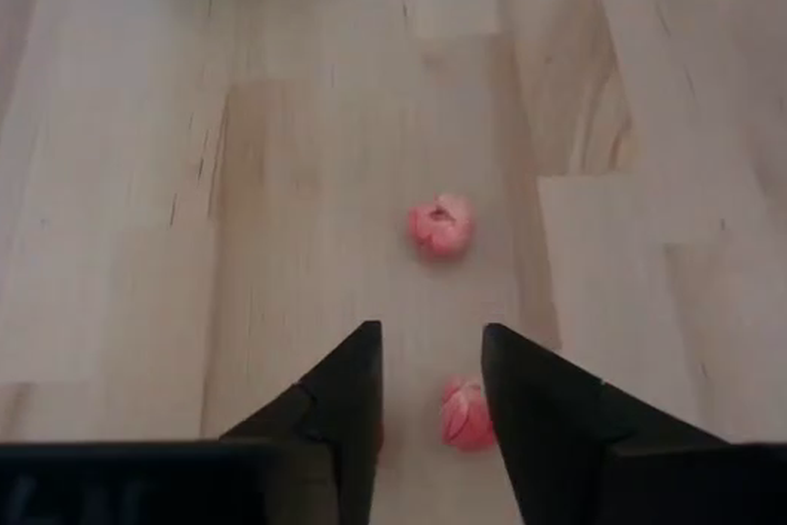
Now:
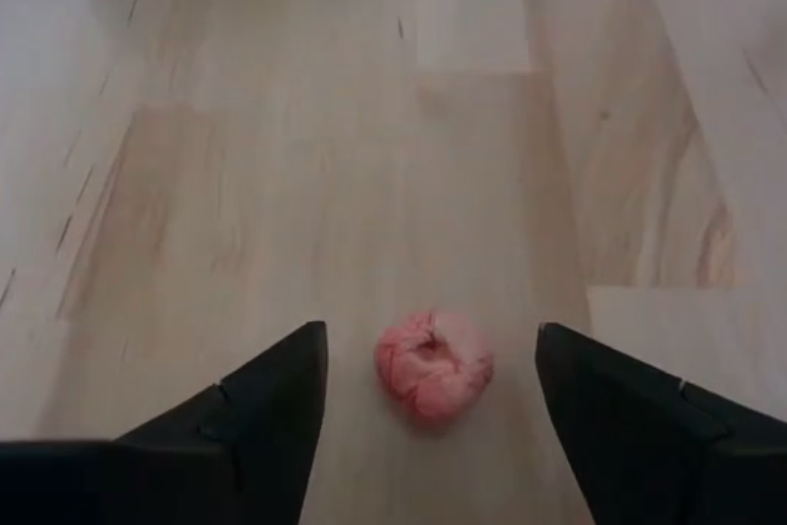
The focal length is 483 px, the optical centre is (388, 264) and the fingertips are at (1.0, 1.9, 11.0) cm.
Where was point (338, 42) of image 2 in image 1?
[360, 23]
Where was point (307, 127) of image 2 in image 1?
[347, 87]
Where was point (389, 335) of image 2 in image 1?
[413, 208]
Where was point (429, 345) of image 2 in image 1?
[436, 212]
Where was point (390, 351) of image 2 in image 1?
[414, 217]
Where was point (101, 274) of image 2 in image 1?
[229, 194]
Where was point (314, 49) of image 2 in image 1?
[344, 30]
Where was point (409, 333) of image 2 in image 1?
[425, 206]
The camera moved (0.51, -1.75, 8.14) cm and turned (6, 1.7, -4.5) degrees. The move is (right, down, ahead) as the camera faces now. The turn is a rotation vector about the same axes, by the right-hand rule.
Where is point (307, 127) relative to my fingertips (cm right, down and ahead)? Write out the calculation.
Same point in image 1: (347, 87)
Lens distortion: small
Without the rotation = (347, 87) rotated by (-6, -1.7, 4.5) degrees = (346, 139)
Shift in x = 346 - 307 = 39 px
Pixels from centre = 346 - 388 = -42 px
Depth = (focal length · move right - pixels from centre · move ahead) / shift = (483 · 0.51 - (-42) · 8.14) / 39 = (246.33 - (-341.88)) / 39 = 588.21 / 39 = 15.1 cm
Right of the camera = (x - centre x) · depth / focal length = (307 - 388) · 15.1 / 483 = -2.5 cm
Down from the camera = (y - centre y) · depth / focal length = (127 - 264) · 15.1 / 483 = -4.3 cm
Offset = (right, down, depth) - fingertips = (-2.5, -4.3, 15.1) - (1.0, 1.9, 11.0) = (-3.5, -6.2, 4.1) cm
Between the fingers? no
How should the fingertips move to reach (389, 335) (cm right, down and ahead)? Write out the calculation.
Same point in image 1: (413, 208)
Lens distortion: small
Without the rotation = (413, 208) rotated by (-6, -1.7, 4.5) degrees = (401, 260)
Shift in y = 260 - 335 = -75 px
Pixels from centre = 260 - 264 = -4 px
Depth = (focal length · move down - pixels from centre · move ahead) / shift = (483 · (-1.75) - (-4) · 8.14) / (-75) = (-845.25 - (-32.56)) / (-75) = -812.69 / (-75) = 10.8 cm
Right of the camera = (x - centre x) · depth / focal length = (389 - 388) · 10.8 / 483 = 0.0 cm
Down from the camera = (y - centre y) · depth / focal length = (335 - 264) · 10.8 / 483 = 1.6 cm
Offset = (right, down, depth) - fingertips = (0.0, 1.6, 10.8) - (1.0, 1.9, 11.0) = (-1.0, -0.3, -0.2) cm
Between the fingers? yes
